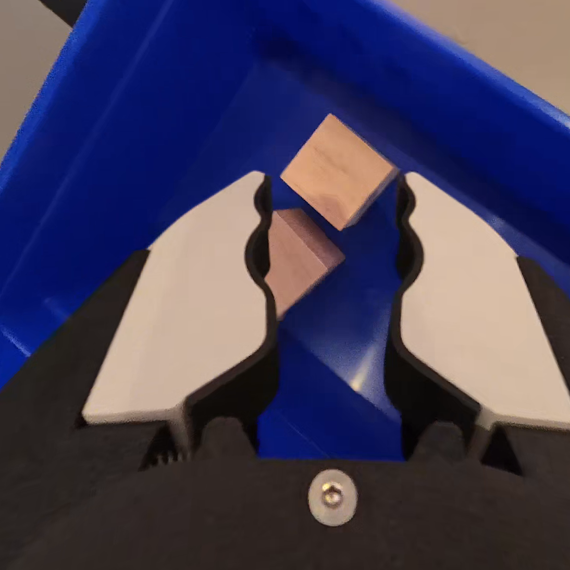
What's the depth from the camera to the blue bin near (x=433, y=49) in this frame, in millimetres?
The blue bin near (x=433, y=49) sits about 110 millimetres away.
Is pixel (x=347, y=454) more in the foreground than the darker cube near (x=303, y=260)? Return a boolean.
False
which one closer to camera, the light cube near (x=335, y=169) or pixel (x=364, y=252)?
The light cube near (x=335, y=169) is nearer.
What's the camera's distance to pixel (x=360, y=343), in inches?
Close to 9.5 inches.
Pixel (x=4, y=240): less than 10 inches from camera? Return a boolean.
True
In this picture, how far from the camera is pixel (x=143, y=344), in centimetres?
Its depth is about 7.9 centimetres.
